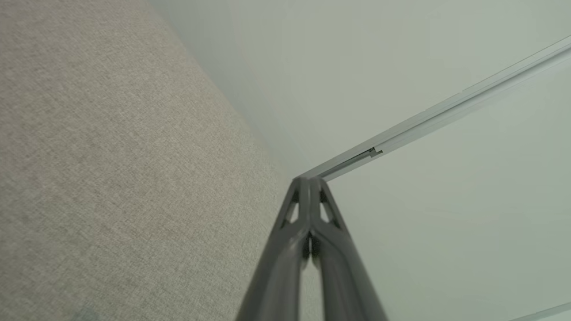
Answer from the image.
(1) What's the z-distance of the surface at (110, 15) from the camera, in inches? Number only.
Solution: 10.5
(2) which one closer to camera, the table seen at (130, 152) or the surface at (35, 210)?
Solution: surface at (35, 210)
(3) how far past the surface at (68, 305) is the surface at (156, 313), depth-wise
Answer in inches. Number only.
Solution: 1.2
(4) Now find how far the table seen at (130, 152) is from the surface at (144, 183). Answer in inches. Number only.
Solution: 1.0
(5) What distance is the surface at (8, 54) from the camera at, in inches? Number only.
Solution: 6.9
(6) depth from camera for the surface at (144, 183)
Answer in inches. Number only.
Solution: 8.4
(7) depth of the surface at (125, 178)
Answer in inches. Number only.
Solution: 8.0
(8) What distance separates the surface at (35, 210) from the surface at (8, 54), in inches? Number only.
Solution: 3.9
